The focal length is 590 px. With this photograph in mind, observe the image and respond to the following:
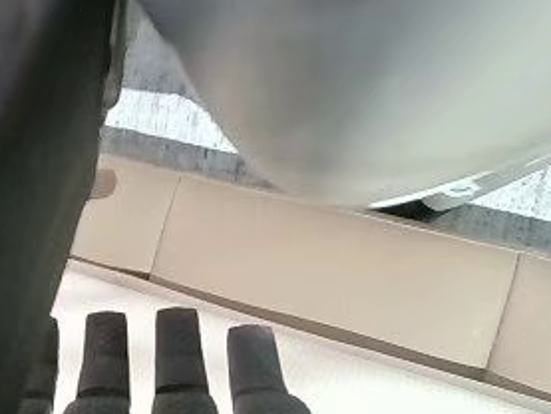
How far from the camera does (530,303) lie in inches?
15.62

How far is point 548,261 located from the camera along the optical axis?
403mm

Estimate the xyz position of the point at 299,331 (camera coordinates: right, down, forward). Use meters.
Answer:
(0.016, 0.079, 0.400)

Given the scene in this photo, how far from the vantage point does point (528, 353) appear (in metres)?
0.39

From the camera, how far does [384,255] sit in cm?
41.1

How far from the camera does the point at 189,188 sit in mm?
439

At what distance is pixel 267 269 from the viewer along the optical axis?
0.41m

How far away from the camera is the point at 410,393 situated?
30.6cm

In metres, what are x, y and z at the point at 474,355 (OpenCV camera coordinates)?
(0.111, 0.088, 0.388)

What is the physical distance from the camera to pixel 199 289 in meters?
0.41

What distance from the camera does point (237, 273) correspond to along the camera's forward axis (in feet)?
1.36
